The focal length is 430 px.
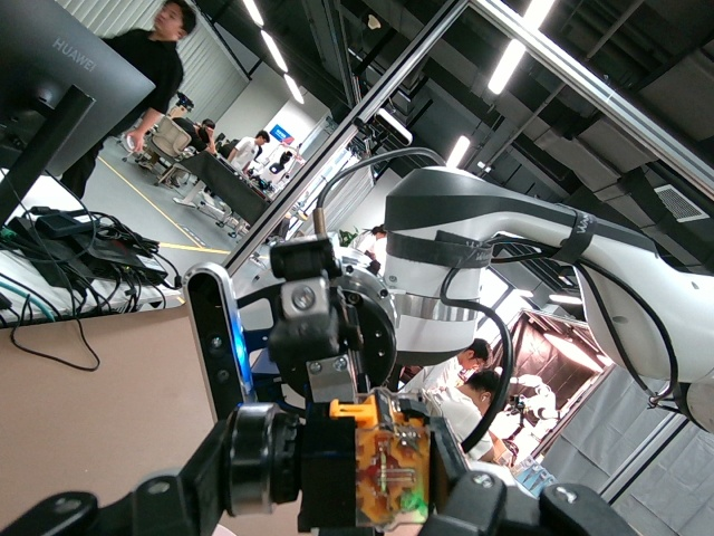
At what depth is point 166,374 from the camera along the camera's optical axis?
846 mm

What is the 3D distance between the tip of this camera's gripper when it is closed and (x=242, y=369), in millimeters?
56

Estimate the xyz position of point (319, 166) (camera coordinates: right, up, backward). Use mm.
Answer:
(-113, 294, -1200)

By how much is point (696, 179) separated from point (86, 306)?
4.794ft

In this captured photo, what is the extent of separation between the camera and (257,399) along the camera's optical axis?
0.223 m

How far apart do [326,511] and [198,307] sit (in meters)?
0.101

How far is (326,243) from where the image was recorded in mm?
181

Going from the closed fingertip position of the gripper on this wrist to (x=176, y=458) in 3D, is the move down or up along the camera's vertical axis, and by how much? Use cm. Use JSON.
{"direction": "down", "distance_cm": 22.9}

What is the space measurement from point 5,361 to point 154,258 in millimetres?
601

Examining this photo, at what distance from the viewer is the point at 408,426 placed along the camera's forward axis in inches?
5.26

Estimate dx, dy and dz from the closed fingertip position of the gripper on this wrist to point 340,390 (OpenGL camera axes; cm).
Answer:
(0.2, 1.5, -1.1)

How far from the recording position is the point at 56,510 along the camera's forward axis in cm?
9.9

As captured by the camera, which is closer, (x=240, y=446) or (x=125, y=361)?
(x=240, y=446)

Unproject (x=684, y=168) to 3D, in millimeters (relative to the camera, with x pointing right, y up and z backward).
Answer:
(834, 270, -1103)

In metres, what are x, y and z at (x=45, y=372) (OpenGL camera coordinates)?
(-0.462, -0.146, -0.627)

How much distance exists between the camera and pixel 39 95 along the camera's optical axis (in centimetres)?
74.9

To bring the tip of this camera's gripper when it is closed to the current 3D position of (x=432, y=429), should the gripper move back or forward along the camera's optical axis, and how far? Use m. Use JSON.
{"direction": "back", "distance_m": 0.021}

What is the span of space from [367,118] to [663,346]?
0.958 metres

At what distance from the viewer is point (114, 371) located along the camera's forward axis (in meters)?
0.740

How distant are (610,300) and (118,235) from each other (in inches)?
41.87

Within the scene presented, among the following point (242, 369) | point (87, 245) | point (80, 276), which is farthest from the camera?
point (87, 245)

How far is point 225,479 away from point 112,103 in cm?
104.5

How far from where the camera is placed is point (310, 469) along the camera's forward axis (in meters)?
0.121

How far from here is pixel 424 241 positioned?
39.8 centimetres

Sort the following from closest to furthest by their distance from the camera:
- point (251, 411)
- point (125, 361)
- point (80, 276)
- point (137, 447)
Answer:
point (251, 411)
point (137, 447)
point (125, 361)
point (80, 276)

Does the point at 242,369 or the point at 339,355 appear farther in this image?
the point at 242,369

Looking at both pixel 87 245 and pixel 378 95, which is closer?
pixel 87 245
